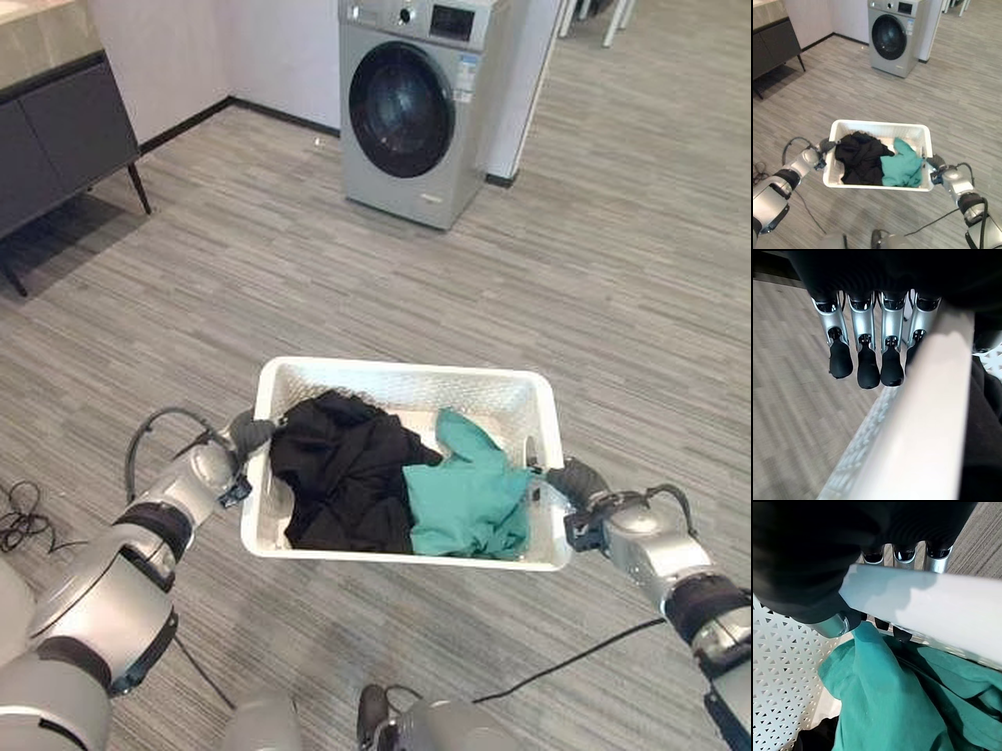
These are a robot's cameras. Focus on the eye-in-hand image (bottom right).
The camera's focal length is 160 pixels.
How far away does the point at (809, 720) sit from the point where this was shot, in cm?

28.7 centimeters

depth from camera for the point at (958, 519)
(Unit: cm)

7.0 centimeters

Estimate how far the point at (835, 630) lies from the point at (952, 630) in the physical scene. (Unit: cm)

6.7 centimeters

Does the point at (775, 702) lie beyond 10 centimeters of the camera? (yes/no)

yes

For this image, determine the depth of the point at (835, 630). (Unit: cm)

10.1 centimeters

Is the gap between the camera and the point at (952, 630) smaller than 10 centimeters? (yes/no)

yes

